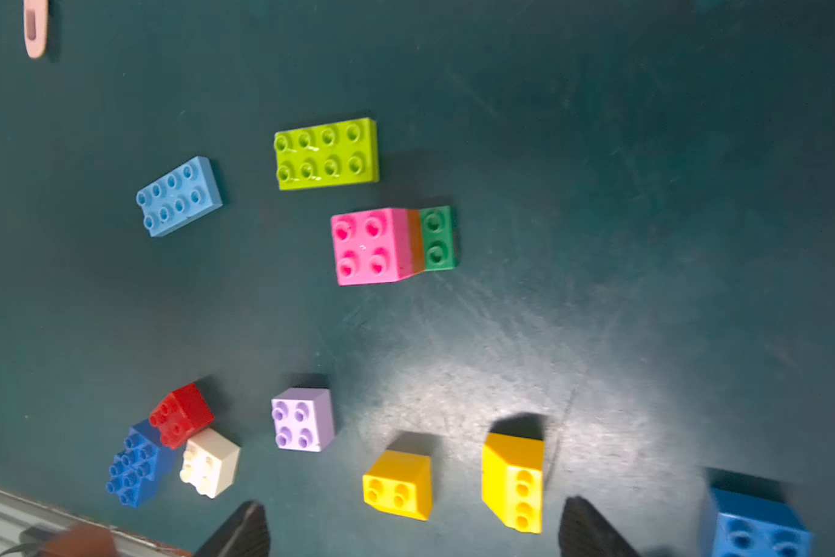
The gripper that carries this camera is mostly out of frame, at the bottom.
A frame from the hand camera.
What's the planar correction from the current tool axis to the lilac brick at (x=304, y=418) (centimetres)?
Move 6.2 cm left and 8.8 cm down.
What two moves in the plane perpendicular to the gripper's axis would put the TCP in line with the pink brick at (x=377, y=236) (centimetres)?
The gripper should go 1.3 cm left and 2.7 cm up.
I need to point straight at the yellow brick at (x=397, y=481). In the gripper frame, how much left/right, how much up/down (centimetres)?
You'd move 0.4 cm left and 10.1 cm down.
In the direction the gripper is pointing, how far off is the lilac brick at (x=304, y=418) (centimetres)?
That'd be 13.2 cm.
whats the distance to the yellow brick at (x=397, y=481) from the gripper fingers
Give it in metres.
Distance is 0.142 m.
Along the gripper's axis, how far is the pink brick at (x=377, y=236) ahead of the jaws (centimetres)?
That'd be 11.5 cm.
